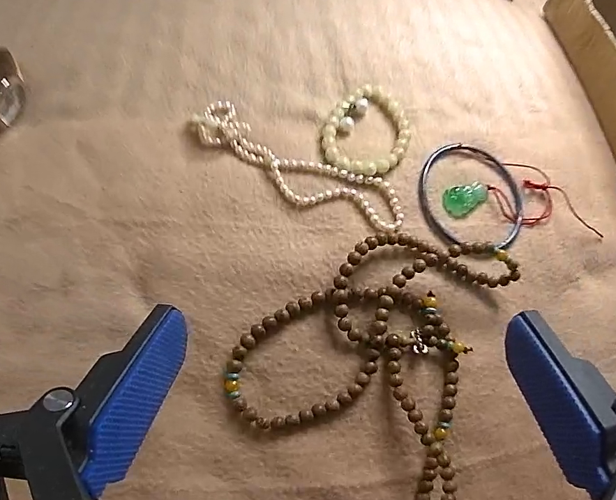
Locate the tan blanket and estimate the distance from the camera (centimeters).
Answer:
(61, 244), 19.1 centimeters

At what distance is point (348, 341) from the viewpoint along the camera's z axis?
0.662ft

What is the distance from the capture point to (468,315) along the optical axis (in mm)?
216

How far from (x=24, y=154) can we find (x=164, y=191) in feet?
0.299

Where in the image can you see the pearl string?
(298, 174)

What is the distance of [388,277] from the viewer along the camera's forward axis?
21.6cm

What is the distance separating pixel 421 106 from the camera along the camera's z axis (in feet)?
0.859

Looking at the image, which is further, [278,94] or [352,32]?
[352,32]

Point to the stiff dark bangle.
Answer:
(423,194)

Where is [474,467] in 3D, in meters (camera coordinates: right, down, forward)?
(0.081, 0.114, 0.187)

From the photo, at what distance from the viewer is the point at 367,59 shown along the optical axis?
0.268m

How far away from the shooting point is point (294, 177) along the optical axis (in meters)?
0.227

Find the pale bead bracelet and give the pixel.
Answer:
[366, 139]

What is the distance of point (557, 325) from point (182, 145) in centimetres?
23.9

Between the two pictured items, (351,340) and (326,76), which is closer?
(351,340)

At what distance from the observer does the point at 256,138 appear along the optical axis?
232mm

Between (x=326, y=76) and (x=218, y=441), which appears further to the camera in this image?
(x=326, y=76)

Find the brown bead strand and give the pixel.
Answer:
(382, 348)

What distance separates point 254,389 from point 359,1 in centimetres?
28.3

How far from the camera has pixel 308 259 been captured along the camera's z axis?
212 millimetres

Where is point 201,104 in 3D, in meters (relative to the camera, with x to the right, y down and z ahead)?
(-0.062, -0.082, 0.233)

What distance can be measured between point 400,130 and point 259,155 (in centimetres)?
8.7
